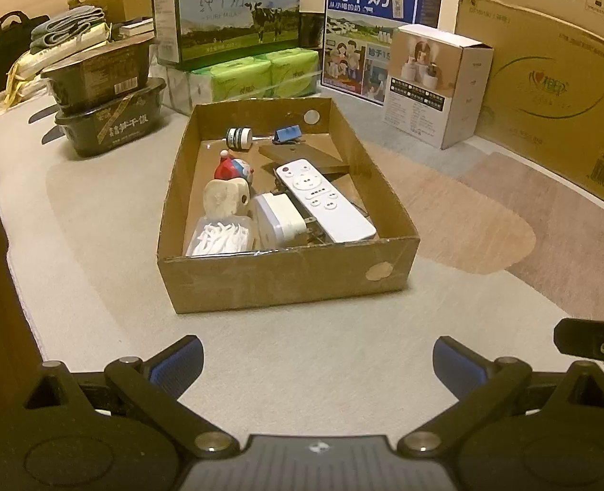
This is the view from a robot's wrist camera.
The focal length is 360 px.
Input: Could you tell me how far apart the small spool seen at x=238, y=137 and the white remote seen at x=323, y=199 really are?
Output: I'd say 8.3 inches.
Input: How far is the small spool seen at x=238, y=137 from where the picture was taken?
Output: That's 19.1 inches.
Input: what is distance between the blue clip seen at x=287, y=134 and the big flat cardboard box seen at x=562, y=93
Output: That's roughly 18.4 inches.
Input: Tell me how far into the scene the blue clip seen at x=287, y=134 sits, measured from the camera.
Output: The camera is 20.0 inches from the blue clip seen at x=287, y=134.
Input: If I'm looking through this camera, how far away is the white remote seen at x=323, y=199?
Output: 13.5 inches from the camera.
